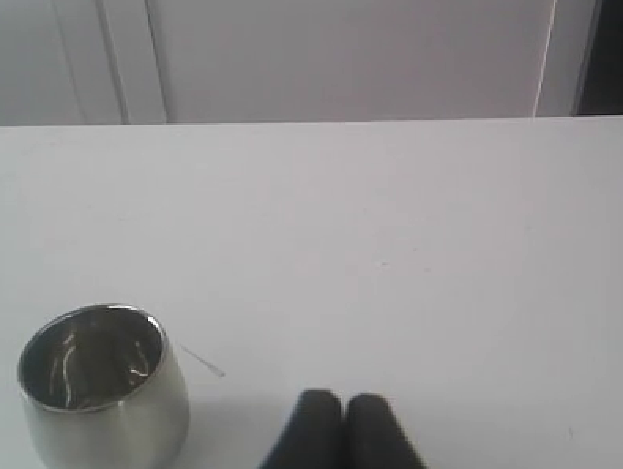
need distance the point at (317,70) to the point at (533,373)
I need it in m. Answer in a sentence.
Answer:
The point at (317,70) and the point at (533,373) sit about 0.743 m from each other.
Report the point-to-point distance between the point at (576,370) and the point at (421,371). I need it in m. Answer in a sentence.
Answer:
The distance of the point at (576,370) from the point at (421,371) is about 0.092 m.
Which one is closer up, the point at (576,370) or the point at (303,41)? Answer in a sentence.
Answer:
When the point at (576,370) and the point at (303,41) are compared by distance to the camera, the closer is the point at (576,370).
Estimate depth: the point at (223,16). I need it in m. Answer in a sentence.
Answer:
Along the camera's viewing axis, the point at (223,16) is 1.096 m out.
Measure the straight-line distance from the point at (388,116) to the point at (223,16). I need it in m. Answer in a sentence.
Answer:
The distance of the point at (388,116) from the point at (223,16) is about 0.274 m.
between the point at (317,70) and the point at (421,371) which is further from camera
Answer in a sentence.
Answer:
Depth comparison of the point at (317,70) and the point at (421,371): the farther is the point at (317,70).
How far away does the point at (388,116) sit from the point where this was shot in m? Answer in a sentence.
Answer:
In camera coordinates, the point at (388,116) has a depth of 1.148 m.
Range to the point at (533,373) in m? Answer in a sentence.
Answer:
The range from the camera to the point at (533,373) is 0.459 m.
